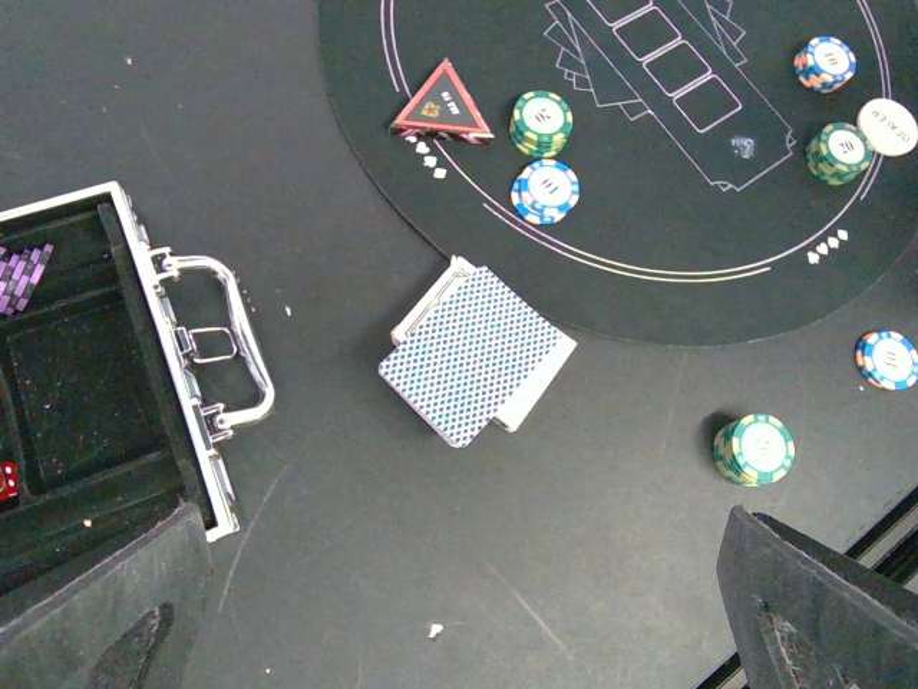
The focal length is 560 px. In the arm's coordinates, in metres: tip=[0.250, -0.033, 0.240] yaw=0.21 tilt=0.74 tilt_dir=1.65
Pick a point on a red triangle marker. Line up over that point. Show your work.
Red triangle marker: at (441, 111)
Where the gripper would land: (418, 523)
Gap right in the picture ≈ 0.008 m
Gap up in the picture ≈ 0.261 m
Picture right, in the arm's axes = (cos(yaw), sin(yaw)) = (cos(0.21), sin(0.21)) = (0.978, 0.208)
Picture up, in the arm's axes = (-sin(yaw), cos(yaw)) = (-0.208, 0.978)
Move = gap right × picture right + gap up × picture up = 0.008 × (0.978, 0.208) + 0.261 × (-0.208, 0.978) = (-0.046, 0.257) m
New position = tip + move = (0.250, -0.033) + (-0.046, 0.257) = (0.204, 0.224) m
Length of the move = √((-0.046)² + 0.257²) = 0.261 m
Lined up before moving (within 0.02 m)? 0.261 ≥ 0.02, so no
